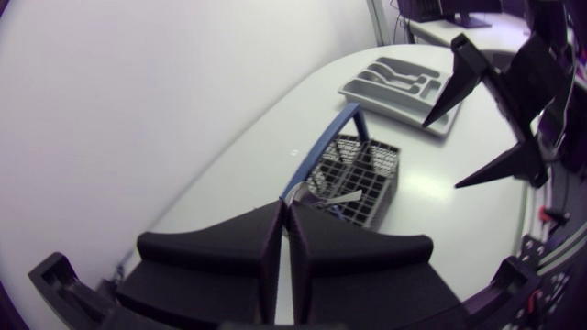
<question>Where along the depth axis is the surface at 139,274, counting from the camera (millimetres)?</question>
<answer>32 mm</answer>
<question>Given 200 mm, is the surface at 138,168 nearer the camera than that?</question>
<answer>nope</answer>
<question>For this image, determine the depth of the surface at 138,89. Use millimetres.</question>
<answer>490 mm</answer>
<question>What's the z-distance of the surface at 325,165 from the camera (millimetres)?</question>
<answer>361 mm</answer>
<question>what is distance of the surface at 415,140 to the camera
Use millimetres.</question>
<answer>446 mm</answer>
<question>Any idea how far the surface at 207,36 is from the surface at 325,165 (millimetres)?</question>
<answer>562 mm</answer>
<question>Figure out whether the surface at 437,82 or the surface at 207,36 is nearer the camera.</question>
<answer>the surface at 437,82</answer>
